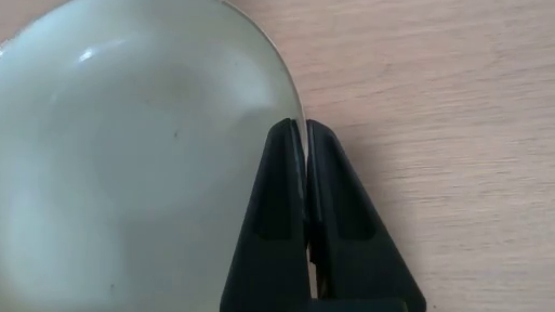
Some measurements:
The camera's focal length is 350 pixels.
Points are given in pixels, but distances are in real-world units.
how far away is the spot at [37, 145] from the spot at [356, 272]
Answer:
153 mm.
What depth does the camera see the spot at [373, 10] at?
Answer:
160 mm.
depth of the spot at [531, 44]
Answer:
147 mm.
does the camera sit more than 300 mm from the spot at [436, 299]
Answer yes or no.
Answer:
No.
Next: the spot at [250, 55] or the spot at [356, 272], which is closer to the camera?
Answer:
The spot at [356, 272].
Under 70 mm from the camera, the spot at [37, 145]? Answer yes or no.
Answer:
No.
What distance is there between the spot at [250, 55] and the spot at [160, 104]?
Answer:
46 mm.
Tell me the distance from the camera to the spot at [160, 104].
Answer:
155 mm.
